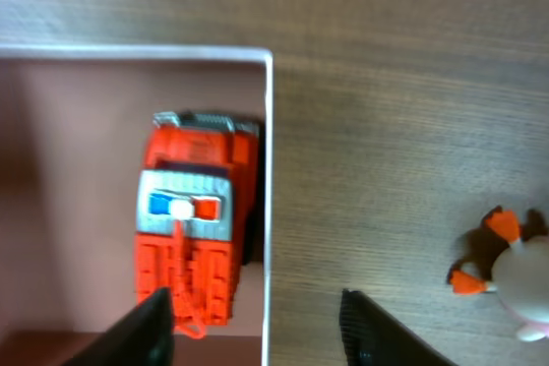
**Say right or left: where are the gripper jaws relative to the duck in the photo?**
left

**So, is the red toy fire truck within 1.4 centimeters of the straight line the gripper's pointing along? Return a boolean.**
False

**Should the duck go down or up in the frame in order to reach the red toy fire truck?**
up

